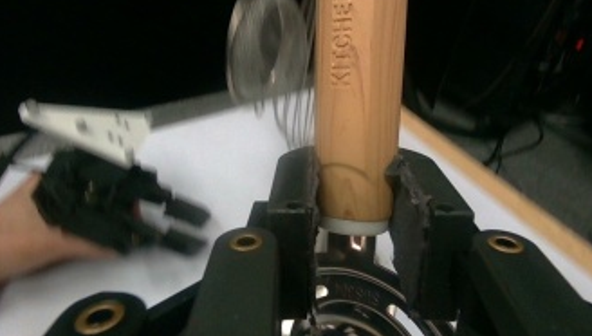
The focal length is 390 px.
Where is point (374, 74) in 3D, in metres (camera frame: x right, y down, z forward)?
(0.019, -0.022, 0.092)

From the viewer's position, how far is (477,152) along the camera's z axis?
5.099 ft

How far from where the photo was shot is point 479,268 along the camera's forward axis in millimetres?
66

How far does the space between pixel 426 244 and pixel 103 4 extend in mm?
1258

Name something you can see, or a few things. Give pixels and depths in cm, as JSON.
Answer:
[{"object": "ladle", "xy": [361, 84], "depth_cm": 9.2}]

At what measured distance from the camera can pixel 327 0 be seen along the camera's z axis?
0.093 m

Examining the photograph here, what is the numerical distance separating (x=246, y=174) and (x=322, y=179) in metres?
0.374

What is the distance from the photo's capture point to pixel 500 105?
5.012 ft

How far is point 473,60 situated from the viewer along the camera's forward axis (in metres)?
1.524

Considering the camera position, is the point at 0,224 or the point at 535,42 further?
the point at 535,42

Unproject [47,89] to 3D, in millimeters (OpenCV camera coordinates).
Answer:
(-725, -230, 1173)

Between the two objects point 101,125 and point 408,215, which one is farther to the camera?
point 101,125

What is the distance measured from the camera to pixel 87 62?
117.7 centimetres

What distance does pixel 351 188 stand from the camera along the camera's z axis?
0.315 feet

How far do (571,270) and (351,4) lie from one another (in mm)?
431

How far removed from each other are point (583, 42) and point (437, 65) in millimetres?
795

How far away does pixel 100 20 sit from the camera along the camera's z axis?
112.2 cm

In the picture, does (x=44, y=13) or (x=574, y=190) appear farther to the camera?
(x=574, y=190)
